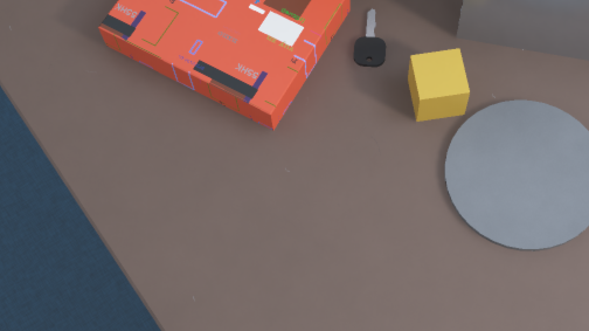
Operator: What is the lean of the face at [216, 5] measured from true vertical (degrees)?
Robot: 90
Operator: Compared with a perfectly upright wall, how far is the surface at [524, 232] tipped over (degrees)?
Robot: 90
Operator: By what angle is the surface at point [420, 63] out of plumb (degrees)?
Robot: 89
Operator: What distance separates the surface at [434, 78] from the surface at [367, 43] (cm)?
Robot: 6.5
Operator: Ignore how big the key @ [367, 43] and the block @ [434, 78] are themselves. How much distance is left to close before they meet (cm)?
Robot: 2.0
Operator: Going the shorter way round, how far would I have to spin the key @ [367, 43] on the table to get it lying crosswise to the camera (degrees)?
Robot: 84
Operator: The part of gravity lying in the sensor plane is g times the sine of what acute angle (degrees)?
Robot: 23
